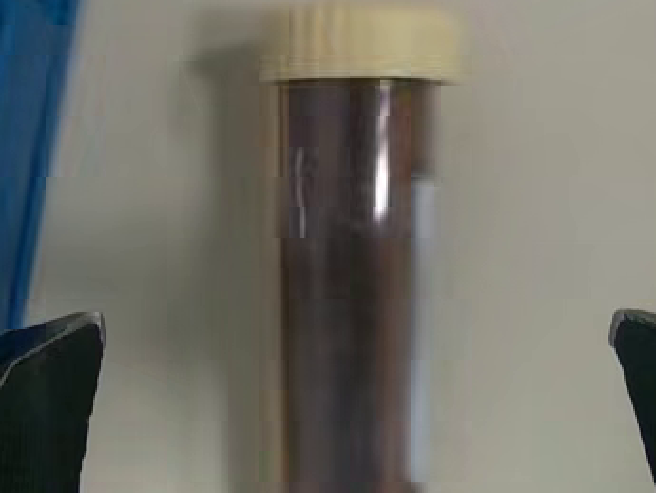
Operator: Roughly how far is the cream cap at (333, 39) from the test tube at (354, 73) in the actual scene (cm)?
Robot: 0.7 centimeters
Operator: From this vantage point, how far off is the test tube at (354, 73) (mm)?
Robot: 128 millimeters
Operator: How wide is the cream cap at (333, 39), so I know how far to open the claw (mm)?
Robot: 12 millimeters
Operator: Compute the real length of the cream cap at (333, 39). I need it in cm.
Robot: 3.6 centimeters
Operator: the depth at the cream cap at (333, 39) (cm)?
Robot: 12.7 centimeters
